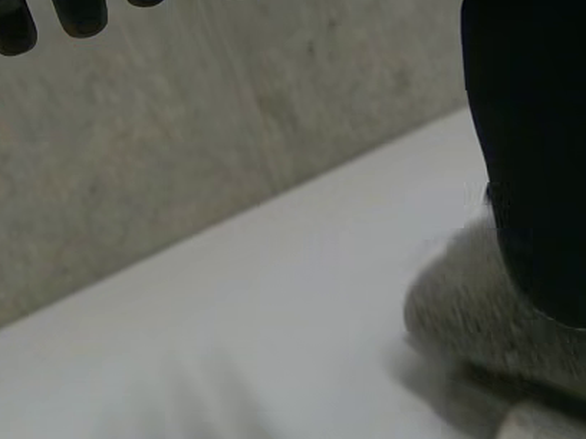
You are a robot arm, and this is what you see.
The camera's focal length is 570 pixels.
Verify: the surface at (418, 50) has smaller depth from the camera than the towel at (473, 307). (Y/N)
N.
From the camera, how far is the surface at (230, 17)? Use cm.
65.3
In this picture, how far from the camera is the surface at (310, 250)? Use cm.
50.3
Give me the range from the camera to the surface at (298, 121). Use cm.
71.1
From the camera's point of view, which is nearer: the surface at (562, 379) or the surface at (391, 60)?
surface at (562, 379)
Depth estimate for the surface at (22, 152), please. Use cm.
59.0
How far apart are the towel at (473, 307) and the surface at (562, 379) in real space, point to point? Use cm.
4.3
